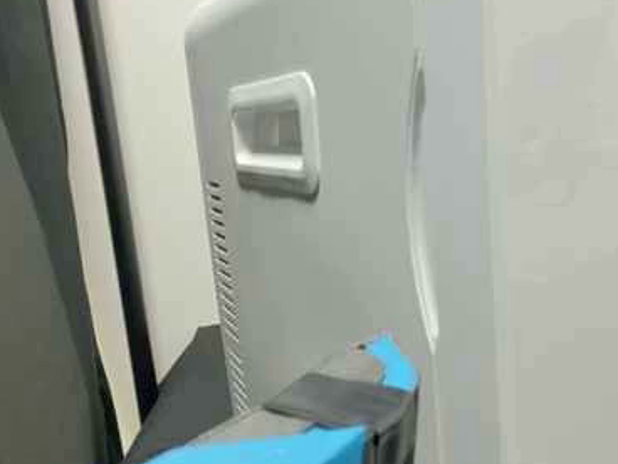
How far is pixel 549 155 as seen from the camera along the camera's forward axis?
8.54 inches

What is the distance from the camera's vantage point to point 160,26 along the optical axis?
1.071 meters

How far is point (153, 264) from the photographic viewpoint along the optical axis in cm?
112.5

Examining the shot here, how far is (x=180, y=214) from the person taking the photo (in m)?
1.110

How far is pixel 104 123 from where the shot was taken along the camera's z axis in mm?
1081

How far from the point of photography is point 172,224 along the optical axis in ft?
3.653

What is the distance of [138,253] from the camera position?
1.126 meters
